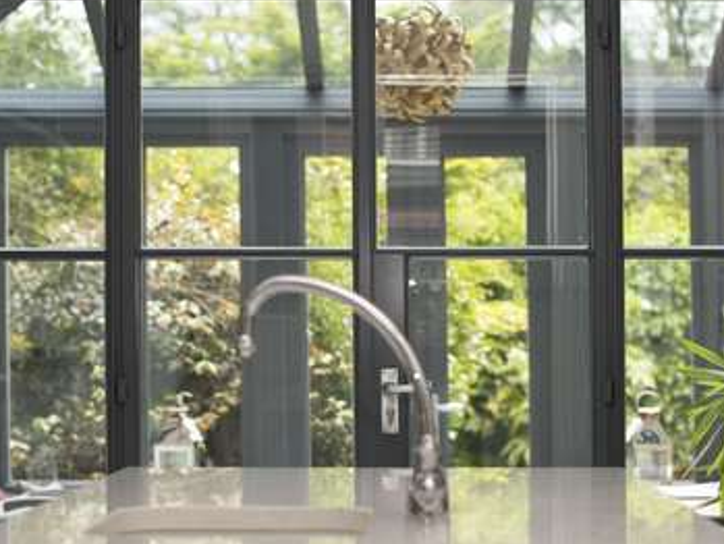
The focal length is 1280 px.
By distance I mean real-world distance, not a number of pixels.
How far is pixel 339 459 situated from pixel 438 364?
455 millimetres

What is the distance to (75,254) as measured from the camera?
4.23m

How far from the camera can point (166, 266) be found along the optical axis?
4.24 metres

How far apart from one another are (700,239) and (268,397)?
1.51 meters

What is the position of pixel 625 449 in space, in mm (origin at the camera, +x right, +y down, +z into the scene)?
(866, 583, 4189)

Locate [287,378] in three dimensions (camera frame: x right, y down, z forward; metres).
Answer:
(-0.24, 0.35, 4.21)

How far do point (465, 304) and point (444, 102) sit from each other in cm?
67

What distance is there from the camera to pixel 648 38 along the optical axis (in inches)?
167

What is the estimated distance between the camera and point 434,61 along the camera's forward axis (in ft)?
13.9

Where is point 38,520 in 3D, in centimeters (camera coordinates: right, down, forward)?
(-44, 34, 176)

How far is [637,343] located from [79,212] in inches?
74.3

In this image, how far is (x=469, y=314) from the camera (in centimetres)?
420

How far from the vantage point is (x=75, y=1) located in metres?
4.31

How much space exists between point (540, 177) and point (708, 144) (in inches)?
22.2

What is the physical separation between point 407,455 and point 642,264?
1.00 meters

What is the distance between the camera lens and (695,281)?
4.18 m

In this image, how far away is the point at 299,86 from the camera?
423cm

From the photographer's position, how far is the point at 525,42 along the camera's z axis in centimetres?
424
